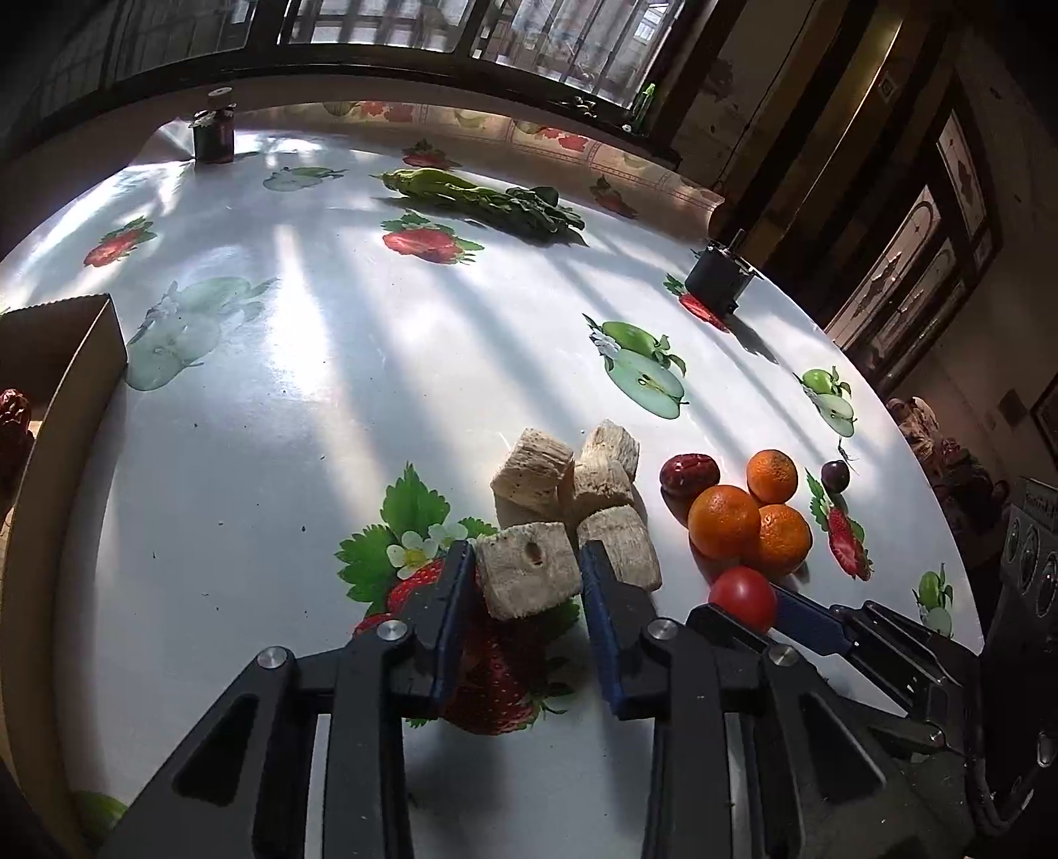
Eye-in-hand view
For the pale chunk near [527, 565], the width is 3 centimetres.
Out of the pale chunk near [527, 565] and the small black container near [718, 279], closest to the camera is the pale chunk.
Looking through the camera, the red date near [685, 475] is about 18 centimetres away.
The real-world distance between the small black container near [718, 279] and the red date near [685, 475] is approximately 28 centimetres.
